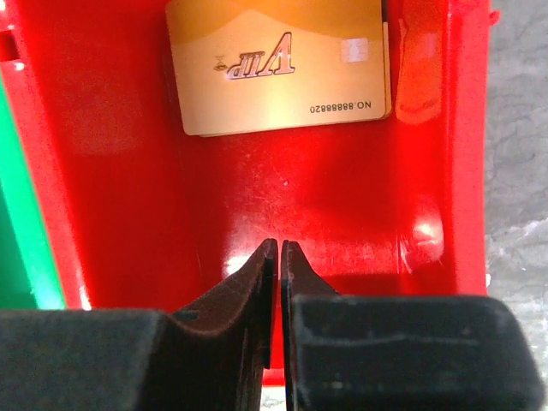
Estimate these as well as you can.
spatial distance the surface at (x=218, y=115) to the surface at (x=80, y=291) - 0.09 m
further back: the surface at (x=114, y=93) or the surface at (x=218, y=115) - The surface at (x=218, y=115)
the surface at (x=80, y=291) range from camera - 0.11 m
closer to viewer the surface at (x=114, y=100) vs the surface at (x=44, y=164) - The surface at (x=44, y=164)
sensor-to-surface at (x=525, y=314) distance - 0.17 m
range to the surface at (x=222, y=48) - 0.15 m
